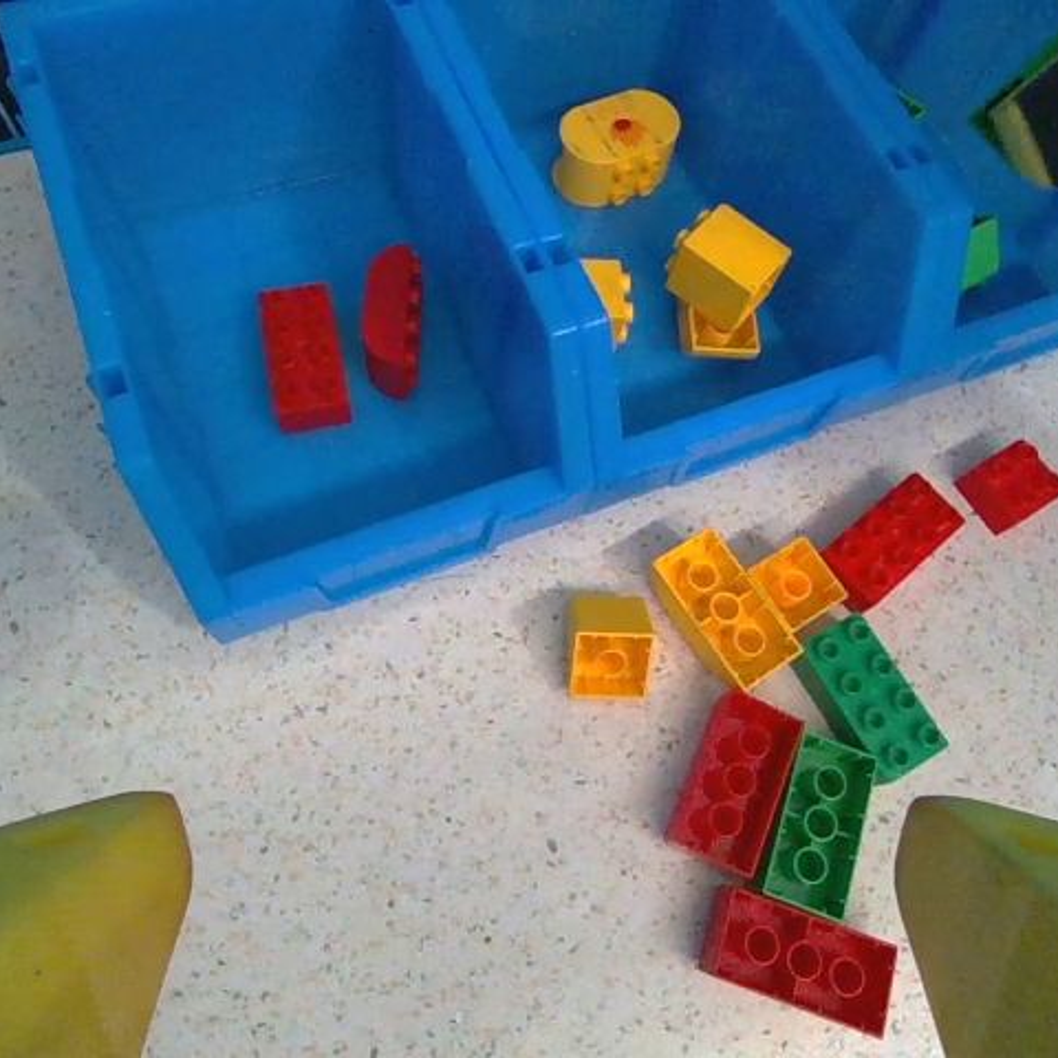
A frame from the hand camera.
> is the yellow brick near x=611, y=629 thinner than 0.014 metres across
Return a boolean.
False
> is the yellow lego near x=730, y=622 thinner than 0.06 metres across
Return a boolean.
True
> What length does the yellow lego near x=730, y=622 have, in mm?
It's about 63 millimetres long.
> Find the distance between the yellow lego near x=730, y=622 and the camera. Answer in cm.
The depth is 35.0 centimetres.
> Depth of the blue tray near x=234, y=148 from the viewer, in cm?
Maybe 39.6 centimetres.
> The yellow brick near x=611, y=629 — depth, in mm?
It's about 338 millimetres away.
